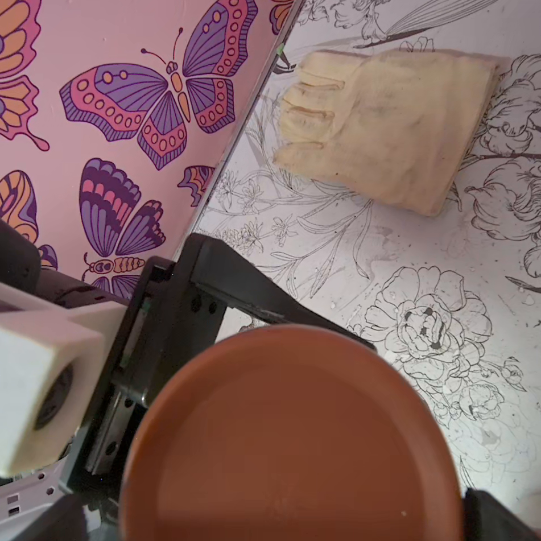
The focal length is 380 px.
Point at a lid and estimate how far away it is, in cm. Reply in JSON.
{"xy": [290, 490], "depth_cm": 8.9}
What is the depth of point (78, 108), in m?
0.49
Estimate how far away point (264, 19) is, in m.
0.56
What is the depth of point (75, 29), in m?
0.44
